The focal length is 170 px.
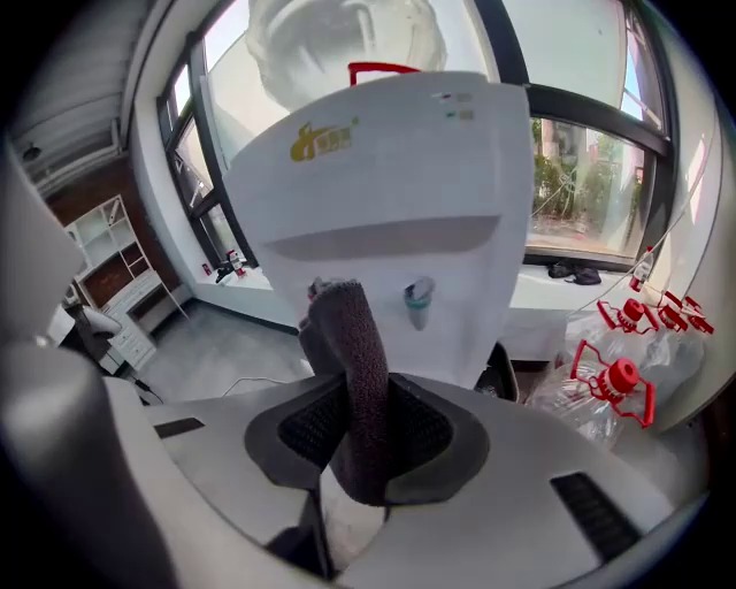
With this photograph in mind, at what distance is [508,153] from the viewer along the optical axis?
0.078 metres

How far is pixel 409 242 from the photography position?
15.5 cm

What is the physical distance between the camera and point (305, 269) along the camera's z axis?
8.80 inches

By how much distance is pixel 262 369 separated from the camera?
919mm

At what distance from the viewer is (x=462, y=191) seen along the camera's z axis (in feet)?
0.343

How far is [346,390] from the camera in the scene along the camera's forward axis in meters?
0.094

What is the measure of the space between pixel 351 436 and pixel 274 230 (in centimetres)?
20.1

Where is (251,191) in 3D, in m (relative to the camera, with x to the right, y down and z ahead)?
(-0.125, -0.104, 0.149)

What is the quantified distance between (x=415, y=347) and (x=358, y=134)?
10.65 inches

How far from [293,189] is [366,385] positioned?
0.166 meters

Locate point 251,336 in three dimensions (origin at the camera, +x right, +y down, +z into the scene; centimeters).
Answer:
(-90.9, 36.2, 117.3)

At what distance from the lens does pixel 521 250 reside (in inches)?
4.54

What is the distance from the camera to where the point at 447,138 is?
0.086 metres

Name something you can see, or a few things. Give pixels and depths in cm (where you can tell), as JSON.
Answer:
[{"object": "water dispenser", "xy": [397, 184]}, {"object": "cloth", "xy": [354, 344], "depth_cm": 9.6}, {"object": "recessed tap", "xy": [421, 295], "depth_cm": 15.2}]

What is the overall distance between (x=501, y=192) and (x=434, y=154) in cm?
5.5

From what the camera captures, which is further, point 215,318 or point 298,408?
point 215,318

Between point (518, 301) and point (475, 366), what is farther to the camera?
point (518, 301)

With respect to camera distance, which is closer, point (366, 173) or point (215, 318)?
point (366, 173)
